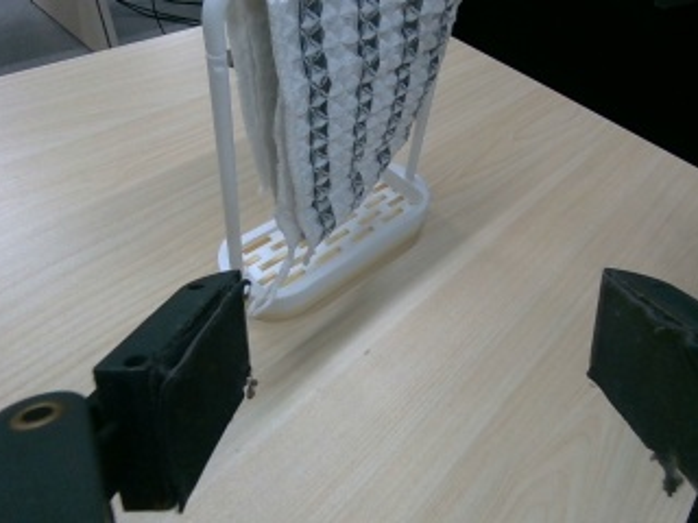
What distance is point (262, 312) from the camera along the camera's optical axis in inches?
11.34

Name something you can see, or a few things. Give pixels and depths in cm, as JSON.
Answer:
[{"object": "rack", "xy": [347, 247], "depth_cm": 31.1}, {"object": "cloth", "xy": [343, 99], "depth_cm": 21.0}]

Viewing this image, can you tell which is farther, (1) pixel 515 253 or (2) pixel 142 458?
(1) pixel 515 253

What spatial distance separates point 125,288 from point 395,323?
16.9cm

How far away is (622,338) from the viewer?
8.1cm

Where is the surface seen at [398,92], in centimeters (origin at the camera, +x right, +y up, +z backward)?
(2.6, 8.9, -24.7)

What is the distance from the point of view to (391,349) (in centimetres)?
29.1

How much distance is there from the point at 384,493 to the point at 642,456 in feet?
0.503

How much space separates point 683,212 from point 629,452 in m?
0.260

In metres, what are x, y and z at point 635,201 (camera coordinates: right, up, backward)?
(0.262, 0.055, -0.413)

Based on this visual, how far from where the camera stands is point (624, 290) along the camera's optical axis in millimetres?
81

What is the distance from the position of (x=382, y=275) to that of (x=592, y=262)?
0.557 ft

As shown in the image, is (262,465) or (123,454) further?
(262,465)

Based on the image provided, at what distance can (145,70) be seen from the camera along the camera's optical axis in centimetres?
46.4

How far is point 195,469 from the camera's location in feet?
0.242

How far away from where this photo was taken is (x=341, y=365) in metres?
0.281

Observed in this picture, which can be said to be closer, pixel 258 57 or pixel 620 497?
pixel 258 57

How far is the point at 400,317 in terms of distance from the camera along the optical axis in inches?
12.09
